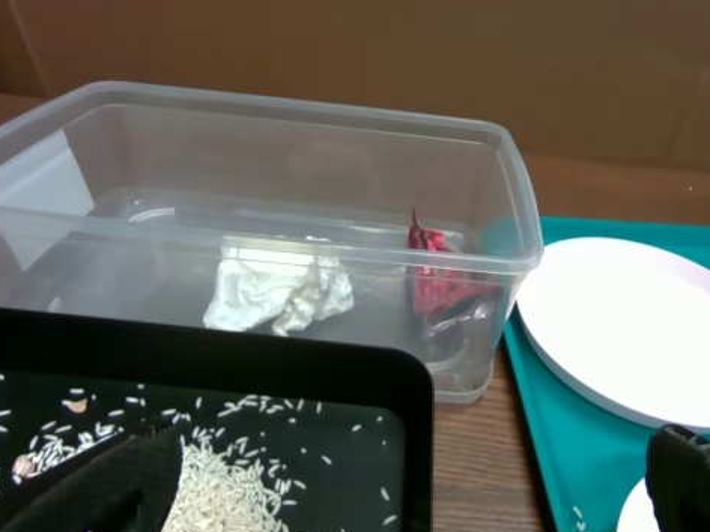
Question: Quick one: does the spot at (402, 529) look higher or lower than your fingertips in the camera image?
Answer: The spot at (402, 529) is lower in the camera image.

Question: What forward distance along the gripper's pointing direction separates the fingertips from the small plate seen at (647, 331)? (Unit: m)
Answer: Roughly 0.229 metres.

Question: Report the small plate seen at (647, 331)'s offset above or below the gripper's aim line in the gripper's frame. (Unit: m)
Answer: It's 0.123 metres down in the gripper's frame.

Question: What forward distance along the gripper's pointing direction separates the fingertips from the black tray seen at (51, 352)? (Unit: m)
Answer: Roughly 0.149 metres.

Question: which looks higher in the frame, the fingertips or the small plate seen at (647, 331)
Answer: The small plate seen at (647, 331) is higher in the frame.

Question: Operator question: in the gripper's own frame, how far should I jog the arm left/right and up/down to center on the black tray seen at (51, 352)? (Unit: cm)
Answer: Go 20.1 centimetres left and 8.5 centimetres down.

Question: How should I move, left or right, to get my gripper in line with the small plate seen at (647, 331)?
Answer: The small plate seen at (647, 331)? right.

